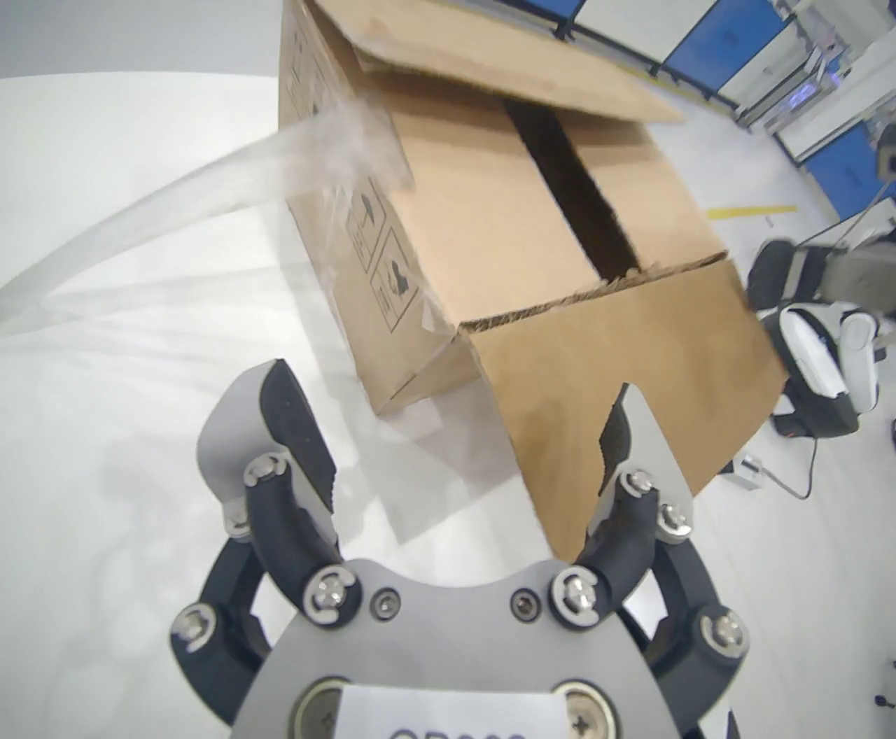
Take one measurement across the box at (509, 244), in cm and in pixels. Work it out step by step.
Real size: about 30.9 cm
Endpoints: (337, 316), (675, 176)
Apparent size = sqrt((675 - 337)^2 + (316 - 176)^2) = 366 px
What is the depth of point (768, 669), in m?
1.230
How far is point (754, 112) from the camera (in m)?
3.656
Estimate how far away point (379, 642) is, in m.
0.055
